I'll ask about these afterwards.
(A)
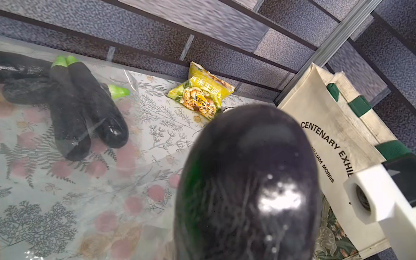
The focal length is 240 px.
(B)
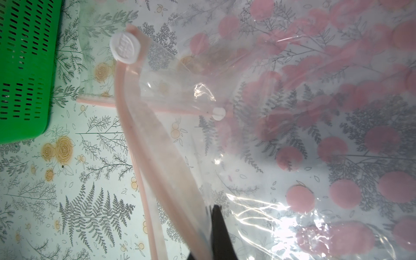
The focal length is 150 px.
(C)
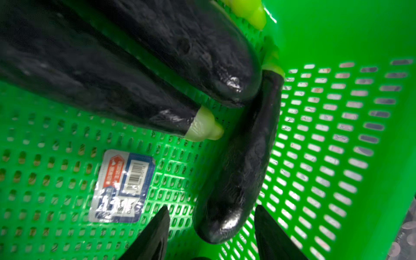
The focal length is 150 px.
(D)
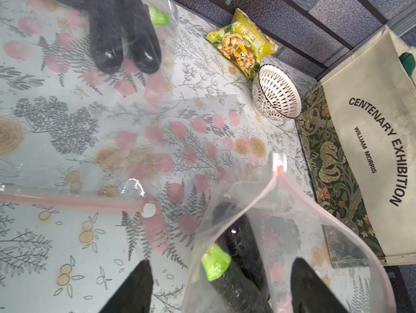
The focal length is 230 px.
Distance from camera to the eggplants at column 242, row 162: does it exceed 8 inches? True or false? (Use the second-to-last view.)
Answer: false
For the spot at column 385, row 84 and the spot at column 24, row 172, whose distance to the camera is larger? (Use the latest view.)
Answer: the spot at column 385, row 84
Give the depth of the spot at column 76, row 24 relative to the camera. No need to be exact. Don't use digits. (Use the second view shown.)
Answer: ten inches
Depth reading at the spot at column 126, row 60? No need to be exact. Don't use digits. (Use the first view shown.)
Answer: twenty-two inches
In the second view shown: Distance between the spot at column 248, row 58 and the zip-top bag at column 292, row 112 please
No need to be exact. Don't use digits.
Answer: three inches
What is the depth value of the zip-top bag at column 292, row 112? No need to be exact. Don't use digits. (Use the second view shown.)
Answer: six inches
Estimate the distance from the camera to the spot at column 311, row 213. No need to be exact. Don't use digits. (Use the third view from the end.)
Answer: six inches
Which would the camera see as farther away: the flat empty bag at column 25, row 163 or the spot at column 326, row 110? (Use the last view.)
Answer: the spot at column 326, row 110
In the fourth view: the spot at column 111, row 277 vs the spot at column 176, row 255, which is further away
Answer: the spot at column 176, row 255
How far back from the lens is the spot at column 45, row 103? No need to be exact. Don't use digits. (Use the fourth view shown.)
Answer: eleven inches
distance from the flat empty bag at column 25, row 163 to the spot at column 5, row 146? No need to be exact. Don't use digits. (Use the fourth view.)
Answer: one inch
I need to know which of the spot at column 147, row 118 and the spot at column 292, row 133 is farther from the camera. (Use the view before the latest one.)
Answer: the spot at column 292, row 133
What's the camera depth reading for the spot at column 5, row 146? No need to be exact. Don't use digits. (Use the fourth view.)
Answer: nine inches
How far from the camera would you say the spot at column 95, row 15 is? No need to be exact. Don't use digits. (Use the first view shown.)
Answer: nineteen inches
